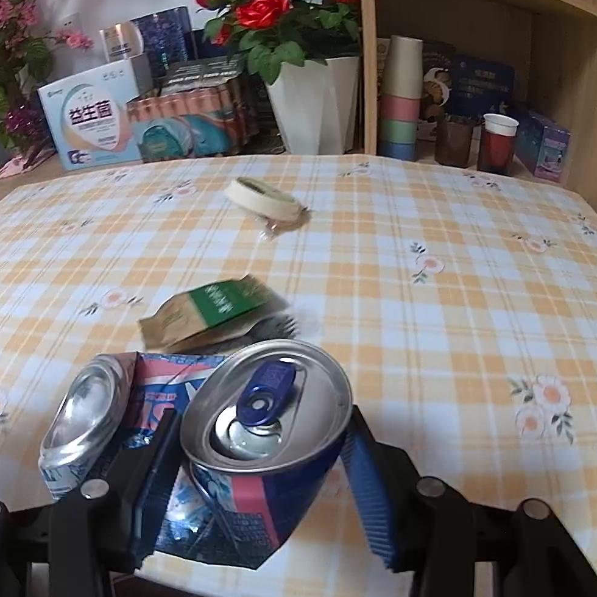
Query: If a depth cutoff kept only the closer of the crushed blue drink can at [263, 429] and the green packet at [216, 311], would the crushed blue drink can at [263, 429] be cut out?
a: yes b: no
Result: b
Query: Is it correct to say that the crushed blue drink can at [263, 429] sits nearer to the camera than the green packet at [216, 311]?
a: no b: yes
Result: b
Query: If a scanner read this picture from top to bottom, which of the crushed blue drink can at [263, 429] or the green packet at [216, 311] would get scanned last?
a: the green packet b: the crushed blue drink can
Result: b
